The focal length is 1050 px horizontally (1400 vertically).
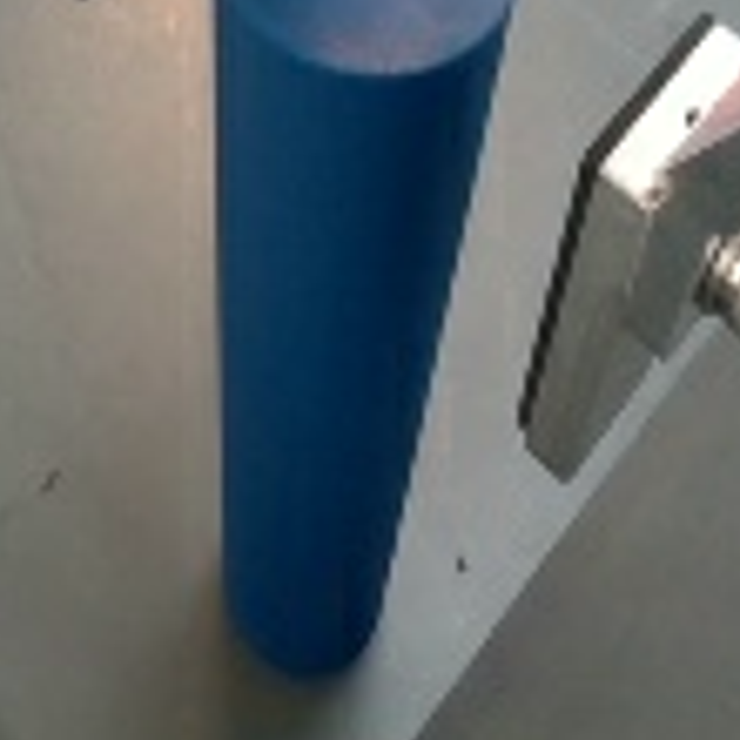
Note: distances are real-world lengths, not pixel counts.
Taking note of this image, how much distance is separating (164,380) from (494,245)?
0.326 feet

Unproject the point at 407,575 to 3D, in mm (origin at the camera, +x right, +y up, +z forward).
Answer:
(9, -38, 263)

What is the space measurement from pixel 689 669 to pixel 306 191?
115mm

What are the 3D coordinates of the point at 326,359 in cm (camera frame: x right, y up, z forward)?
(-0.7, 0.1, 16.1)

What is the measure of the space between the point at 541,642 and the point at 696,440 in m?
0.057

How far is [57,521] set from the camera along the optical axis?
257 mm

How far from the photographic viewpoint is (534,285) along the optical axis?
30.3 cm

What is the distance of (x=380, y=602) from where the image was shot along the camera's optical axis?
241 mm

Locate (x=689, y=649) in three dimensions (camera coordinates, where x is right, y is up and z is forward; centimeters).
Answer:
(6.1, -4.0, 21.0)

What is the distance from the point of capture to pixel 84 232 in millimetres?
294

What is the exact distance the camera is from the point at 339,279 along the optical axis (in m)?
0.147

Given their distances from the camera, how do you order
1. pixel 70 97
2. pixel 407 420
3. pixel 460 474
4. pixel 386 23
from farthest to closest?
pixel 70 97
pixel 460 474
pixel 407 420
pixel 386 23

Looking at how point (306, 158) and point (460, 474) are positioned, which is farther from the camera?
point (460, 474)

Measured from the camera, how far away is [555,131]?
12.93 inches

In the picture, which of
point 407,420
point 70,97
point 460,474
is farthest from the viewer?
point 70,97

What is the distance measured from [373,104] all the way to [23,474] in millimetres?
167

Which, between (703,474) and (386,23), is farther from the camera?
(703,474)

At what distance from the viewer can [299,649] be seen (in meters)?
0.237

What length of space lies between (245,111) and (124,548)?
0.142 metres

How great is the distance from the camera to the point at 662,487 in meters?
0.254

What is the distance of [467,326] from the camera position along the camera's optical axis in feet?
0.967

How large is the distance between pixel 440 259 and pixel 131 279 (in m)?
0.155
